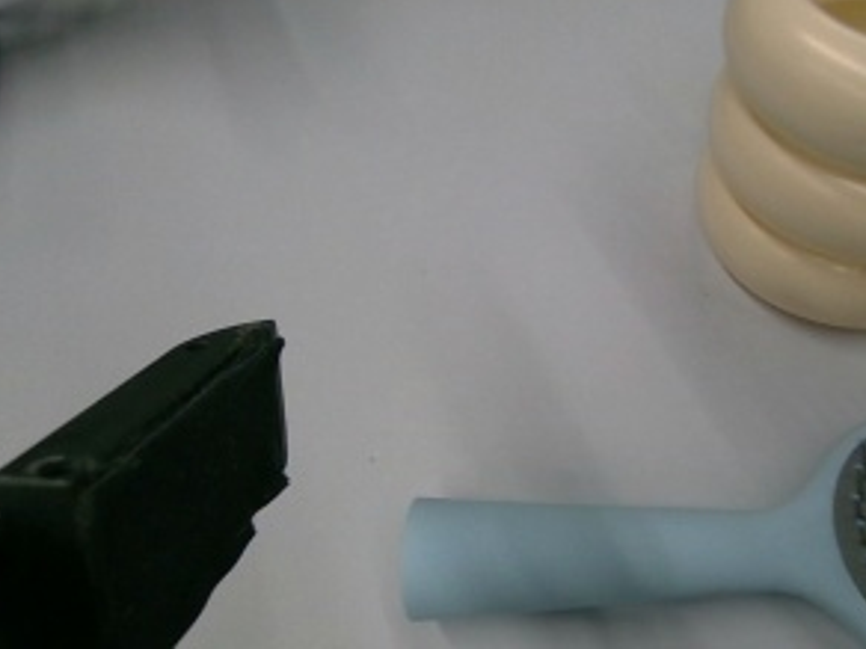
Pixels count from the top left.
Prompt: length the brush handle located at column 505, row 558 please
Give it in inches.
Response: 4.0 inches

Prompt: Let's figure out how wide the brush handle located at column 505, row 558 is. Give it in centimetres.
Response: 2.4 centimetres

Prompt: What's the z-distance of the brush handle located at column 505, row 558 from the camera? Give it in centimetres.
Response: 16.7 centimetres

